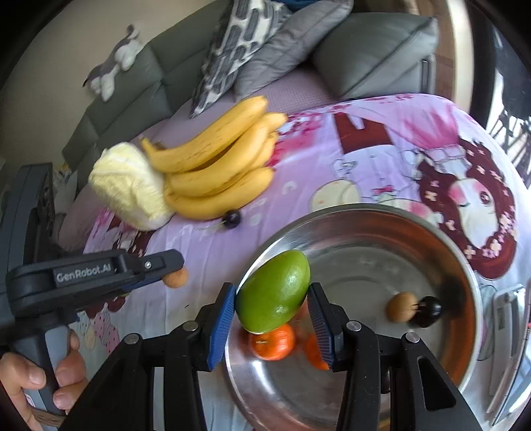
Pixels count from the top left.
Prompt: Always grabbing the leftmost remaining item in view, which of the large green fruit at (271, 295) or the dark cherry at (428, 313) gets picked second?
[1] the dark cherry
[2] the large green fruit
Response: [1] the dark cherry

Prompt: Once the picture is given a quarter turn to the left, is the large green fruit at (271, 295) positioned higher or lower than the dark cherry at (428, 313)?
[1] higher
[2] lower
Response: [2] lower

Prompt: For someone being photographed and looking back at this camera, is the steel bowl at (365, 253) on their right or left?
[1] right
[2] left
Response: [2] left

